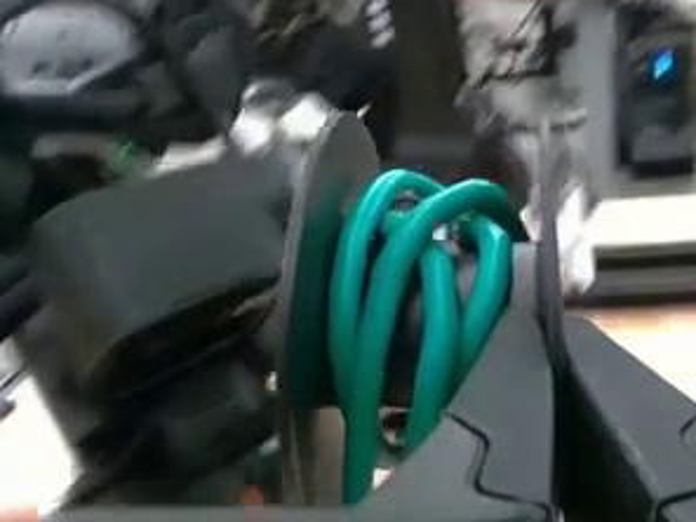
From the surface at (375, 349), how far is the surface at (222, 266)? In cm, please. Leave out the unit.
8.4
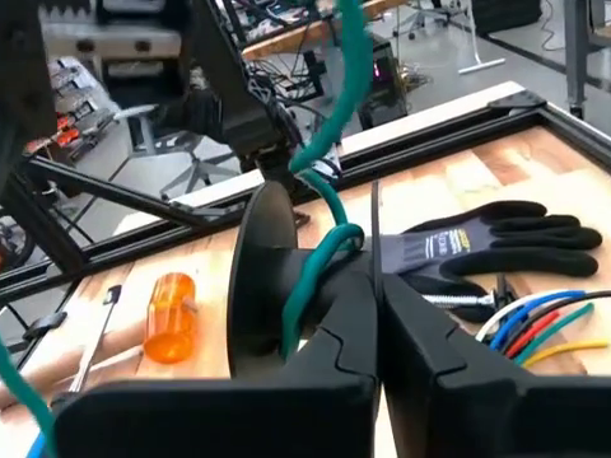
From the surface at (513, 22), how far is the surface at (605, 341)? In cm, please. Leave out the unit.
401.1
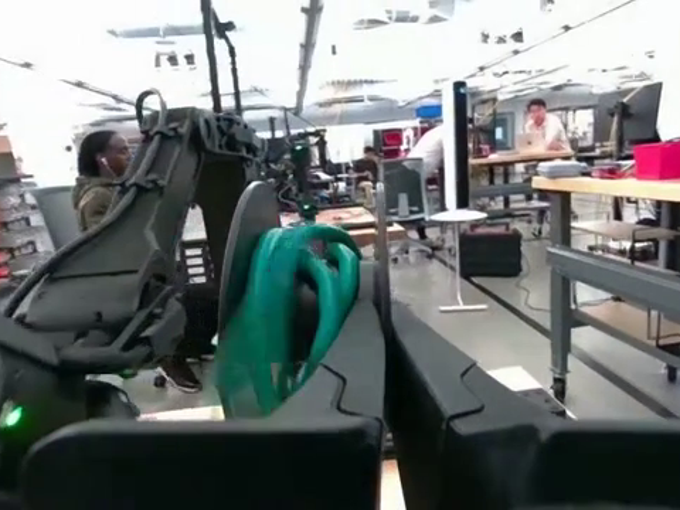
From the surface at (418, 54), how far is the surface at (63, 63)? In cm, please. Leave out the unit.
393.6
